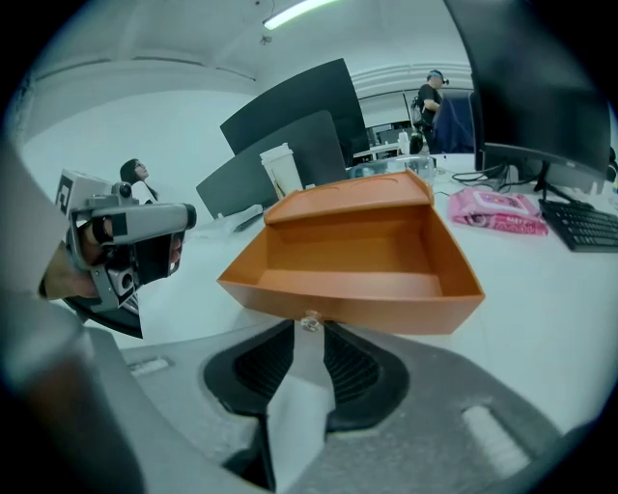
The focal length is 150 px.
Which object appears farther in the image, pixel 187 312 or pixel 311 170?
pixel 311 170

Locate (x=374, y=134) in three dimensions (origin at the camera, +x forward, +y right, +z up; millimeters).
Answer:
(2655, 1427, 2507)

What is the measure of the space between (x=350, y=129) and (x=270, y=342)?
64.5cm

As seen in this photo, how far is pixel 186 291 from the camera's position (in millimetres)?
291

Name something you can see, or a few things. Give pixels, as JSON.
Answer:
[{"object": "small knob", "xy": [309, 321]}, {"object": "drawer", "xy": [357, 254]}]

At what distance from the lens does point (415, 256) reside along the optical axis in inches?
6.53

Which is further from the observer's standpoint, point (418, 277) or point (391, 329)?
point (418, 277)

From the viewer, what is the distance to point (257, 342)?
6.4cm

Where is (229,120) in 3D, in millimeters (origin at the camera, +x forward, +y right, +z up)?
(502, -382, 590)

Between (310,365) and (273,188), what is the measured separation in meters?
0.546

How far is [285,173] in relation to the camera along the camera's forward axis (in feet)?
1.176

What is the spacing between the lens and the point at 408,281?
0.477 ft

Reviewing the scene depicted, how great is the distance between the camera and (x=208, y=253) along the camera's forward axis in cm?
44.0

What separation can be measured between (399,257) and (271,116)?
0.684 metres

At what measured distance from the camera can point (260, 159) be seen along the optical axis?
1.516ft

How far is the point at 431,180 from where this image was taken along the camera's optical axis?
0.272 meters

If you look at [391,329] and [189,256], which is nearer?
[391,329]

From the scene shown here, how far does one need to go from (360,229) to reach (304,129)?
35.9 centimetres
